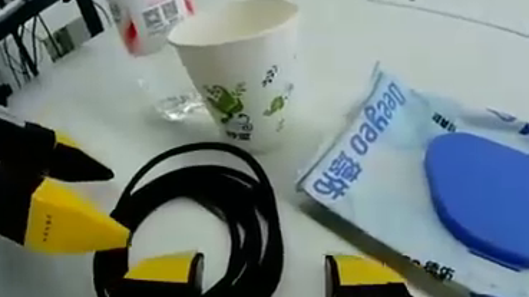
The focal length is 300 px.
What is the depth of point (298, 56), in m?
0.283
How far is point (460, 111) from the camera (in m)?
0.168
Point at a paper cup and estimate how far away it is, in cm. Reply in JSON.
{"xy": [238, 46], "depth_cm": 13.7}
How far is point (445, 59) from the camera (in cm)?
23.5
